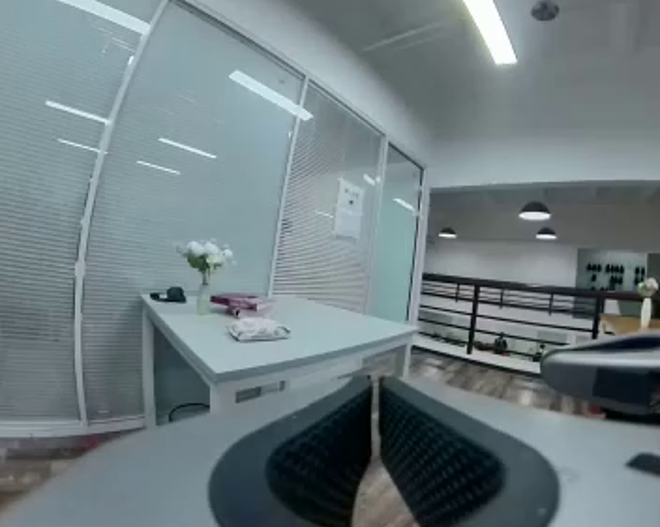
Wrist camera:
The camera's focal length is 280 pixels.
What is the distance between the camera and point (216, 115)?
Roughly 1.522 m.
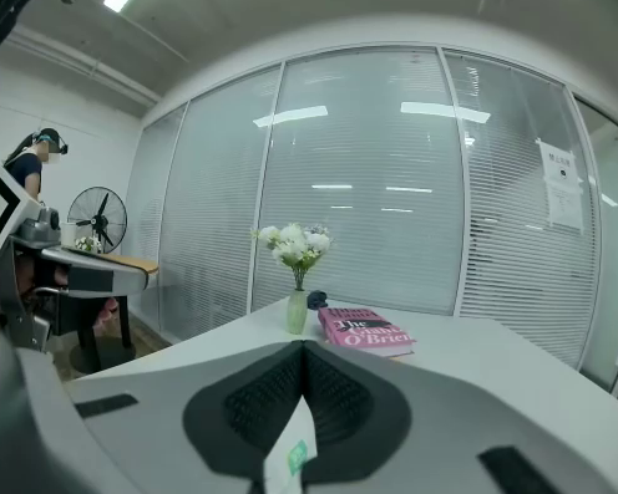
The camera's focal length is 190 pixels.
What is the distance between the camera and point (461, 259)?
Roughly 0.733 m.
